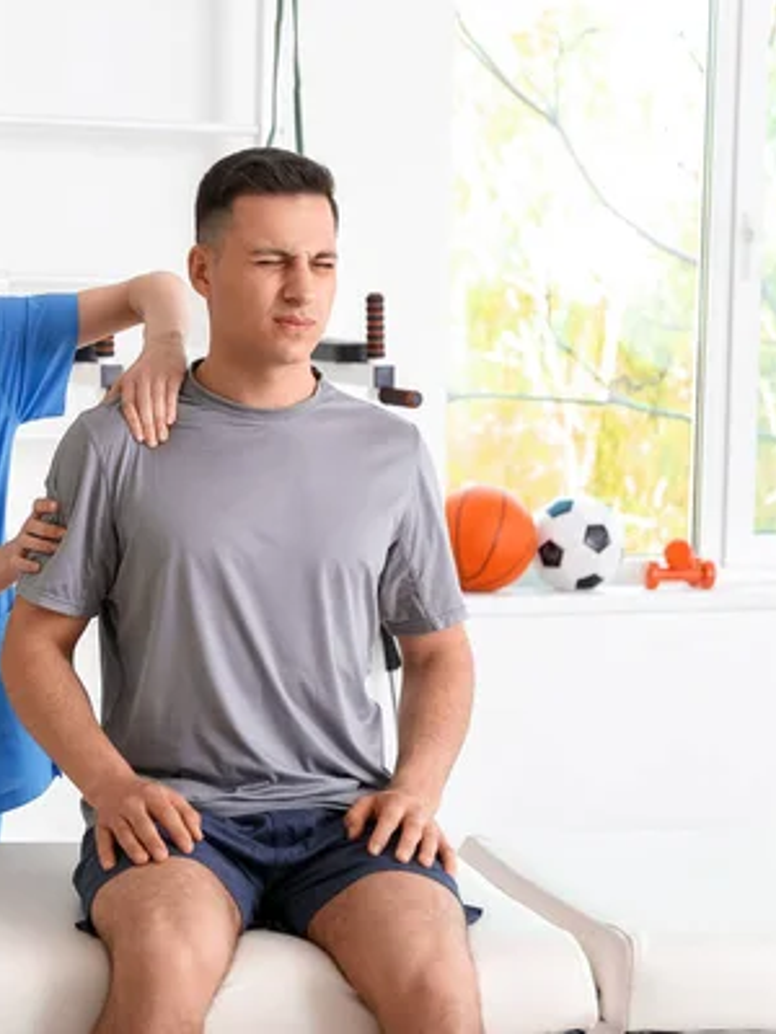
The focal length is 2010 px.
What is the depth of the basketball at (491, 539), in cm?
377.3
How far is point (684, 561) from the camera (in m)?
4.016
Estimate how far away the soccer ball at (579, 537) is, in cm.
388.9
